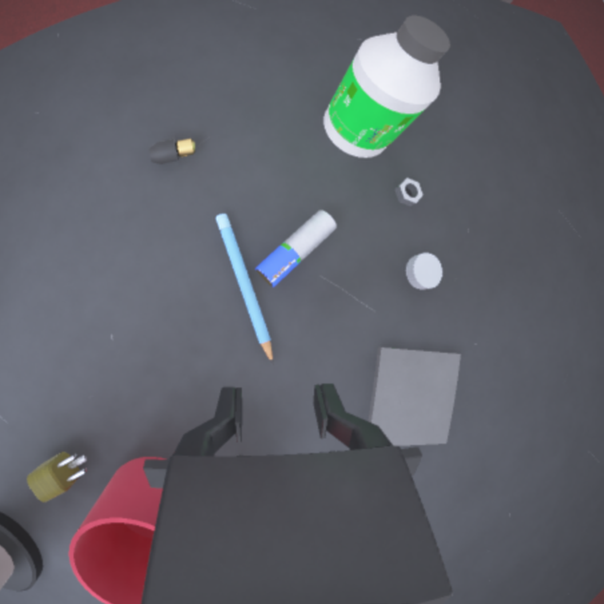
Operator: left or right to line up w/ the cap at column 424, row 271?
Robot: right
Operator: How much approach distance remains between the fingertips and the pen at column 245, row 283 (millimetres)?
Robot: 92 mm
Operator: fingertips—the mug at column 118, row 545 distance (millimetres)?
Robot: 177 mm
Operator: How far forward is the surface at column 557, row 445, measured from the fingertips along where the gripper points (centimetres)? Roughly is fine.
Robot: 5 cm
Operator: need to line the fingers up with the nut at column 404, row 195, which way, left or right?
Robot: right
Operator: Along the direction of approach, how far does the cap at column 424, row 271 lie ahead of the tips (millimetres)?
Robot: 104 mm
